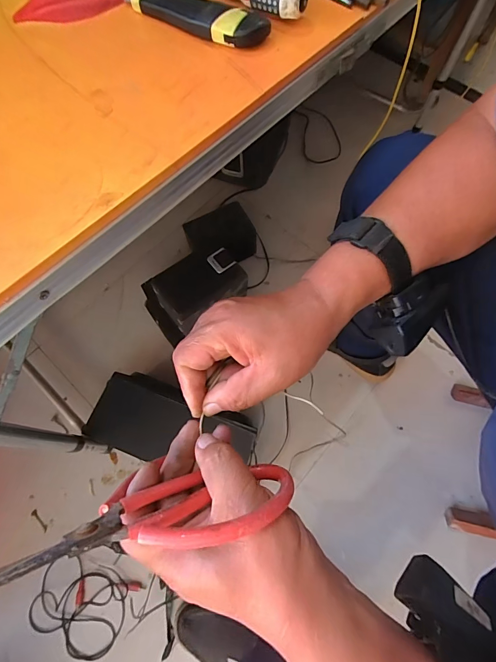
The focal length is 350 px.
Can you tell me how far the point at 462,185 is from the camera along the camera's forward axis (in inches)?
9.73

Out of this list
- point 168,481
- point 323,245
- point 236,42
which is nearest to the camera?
point 168,481

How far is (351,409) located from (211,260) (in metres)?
0.416

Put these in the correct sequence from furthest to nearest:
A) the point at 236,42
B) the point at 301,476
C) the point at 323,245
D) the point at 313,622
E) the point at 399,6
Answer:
1. the point at 323,245
2. the point at 301,476
3. the point at 399,6
4. the point at 236,42
5. the point at 313,622

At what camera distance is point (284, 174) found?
87.0 centimetres

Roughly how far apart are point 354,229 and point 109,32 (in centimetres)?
30.5

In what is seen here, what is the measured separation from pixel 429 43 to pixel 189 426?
0.927 m

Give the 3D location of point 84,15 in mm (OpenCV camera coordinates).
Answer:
(-164, -318, 336)

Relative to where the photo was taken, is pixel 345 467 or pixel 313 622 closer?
pixel 313 622

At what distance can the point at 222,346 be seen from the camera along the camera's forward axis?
23.8 cm

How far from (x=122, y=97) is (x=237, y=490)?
32.4 cm

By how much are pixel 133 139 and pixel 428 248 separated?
25.1 cm

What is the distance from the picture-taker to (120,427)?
0.605 m

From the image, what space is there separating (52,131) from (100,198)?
0.089 metres

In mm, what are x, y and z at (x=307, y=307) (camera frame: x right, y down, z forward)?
(42, -17, 246)

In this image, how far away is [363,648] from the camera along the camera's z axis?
7.31 inches

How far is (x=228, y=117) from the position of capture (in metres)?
0.286

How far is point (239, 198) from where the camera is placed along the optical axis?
2.921ft

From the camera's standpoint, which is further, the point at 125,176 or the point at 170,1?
the point at 170,1

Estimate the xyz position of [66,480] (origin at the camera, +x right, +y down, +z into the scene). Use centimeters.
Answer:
(-34.6, 28.4, 68.7)

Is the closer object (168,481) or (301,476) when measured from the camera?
(168,481)

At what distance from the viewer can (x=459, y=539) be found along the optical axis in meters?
0.649

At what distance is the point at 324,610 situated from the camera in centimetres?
19.1
